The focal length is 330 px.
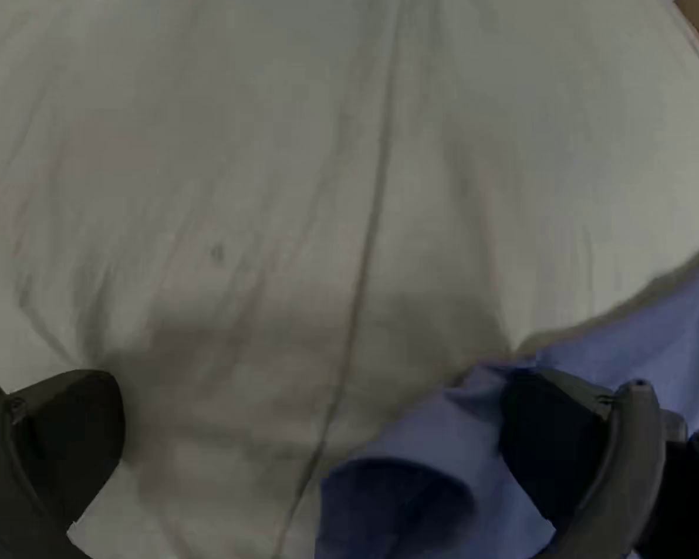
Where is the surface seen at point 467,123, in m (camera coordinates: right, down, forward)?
(0.039, -0.048, 0.095)

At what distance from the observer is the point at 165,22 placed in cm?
8.3

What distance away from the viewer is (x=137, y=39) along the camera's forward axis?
8.0 cm

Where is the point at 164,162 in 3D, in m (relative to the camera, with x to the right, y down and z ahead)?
(-0.049, -0.030, 0.075)

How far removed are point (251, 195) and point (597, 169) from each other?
4.99 inches

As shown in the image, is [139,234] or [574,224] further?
[574,224]

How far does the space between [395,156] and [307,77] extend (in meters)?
0.037

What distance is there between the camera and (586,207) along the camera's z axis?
99 millimetres

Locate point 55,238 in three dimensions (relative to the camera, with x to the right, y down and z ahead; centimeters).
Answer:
(-7.9, -0.7, 6.7)

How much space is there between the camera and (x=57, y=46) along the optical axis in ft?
0.240

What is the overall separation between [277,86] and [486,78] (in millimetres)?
76

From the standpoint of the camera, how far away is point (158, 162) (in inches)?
2.96

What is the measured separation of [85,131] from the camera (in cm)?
7.2

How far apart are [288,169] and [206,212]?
2.4cm

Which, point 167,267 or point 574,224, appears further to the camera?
point 574,224

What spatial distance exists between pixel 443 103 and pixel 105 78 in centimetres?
11.3

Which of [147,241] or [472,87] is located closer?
[147,241]

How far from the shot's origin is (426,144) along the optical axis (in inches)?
3.55

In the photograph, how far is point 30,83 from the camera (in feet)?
0.227

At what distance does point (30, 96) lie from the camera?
6.9 centimetres
